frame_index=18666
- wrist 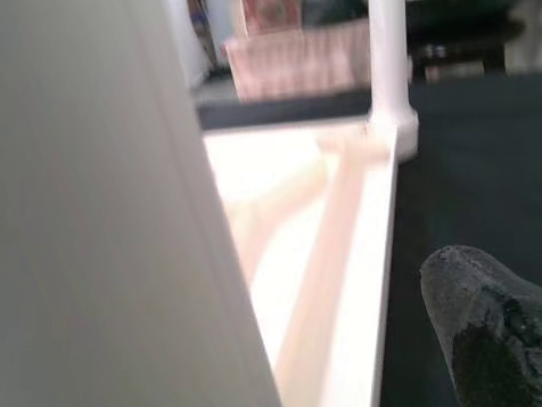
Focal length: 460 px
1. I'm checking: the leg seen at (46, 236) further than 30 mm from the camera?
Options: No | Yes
Yes
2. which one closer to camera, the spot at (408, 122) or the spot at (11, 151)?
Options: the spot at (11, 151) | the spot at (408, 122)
the spot at (11, 151)
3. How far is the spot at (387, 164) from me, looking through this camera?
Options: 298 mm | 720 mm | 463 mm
463 mm
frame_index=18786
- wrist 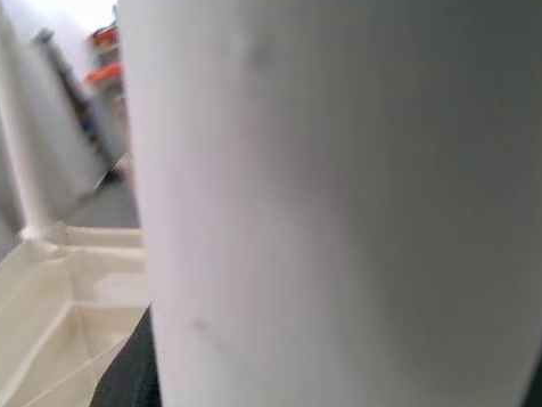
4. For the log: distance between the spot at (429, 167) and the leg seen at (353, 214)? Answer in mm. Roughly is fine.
9 mm
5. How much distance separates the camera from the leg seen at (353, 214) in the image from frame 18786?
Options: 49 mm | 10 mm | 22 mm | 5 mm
49 mm
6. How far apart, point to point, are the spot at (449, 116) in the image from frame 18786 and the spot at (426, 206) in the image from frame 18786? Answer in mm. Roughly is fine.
9 mm
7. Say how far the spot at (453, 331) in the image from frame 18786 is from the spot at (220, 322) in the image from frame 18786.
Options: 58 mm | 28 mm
28 mm
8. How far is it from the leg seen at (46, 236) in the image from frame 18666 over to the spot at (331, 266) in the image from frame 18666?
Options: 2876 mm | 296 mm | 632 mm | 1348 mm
296 mm
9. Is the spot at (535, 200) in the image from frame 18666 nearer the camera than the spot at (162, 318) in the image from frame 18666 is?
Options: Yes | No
No
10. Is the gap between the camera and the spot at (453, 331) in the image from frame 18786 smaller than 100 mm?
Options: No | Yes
Yes
